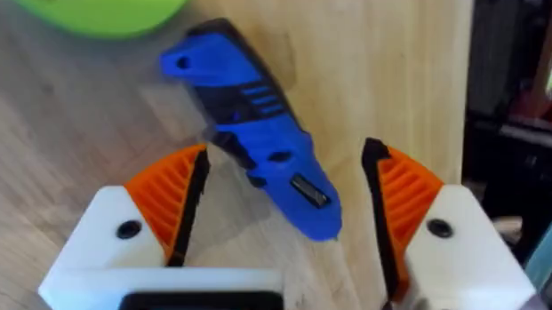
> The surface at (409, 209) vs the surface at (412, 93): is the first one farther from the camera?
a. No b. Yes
a
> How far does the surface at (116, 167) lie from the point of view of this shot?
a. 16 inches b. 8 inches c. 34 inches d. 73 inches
b
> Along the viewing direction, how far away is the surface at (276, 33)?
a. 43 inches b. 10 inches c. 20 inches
b
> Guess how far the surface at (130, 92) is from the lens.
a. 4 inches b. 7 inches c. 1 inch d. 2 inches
b
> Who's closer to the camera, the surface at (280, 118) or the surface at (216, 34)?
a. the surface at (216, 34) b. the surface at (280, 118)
a
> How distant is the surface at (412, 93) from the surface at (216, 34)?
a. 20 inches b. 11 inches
b
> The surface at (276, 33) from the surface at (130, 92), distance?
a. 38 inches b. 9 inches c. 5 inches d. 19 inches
c
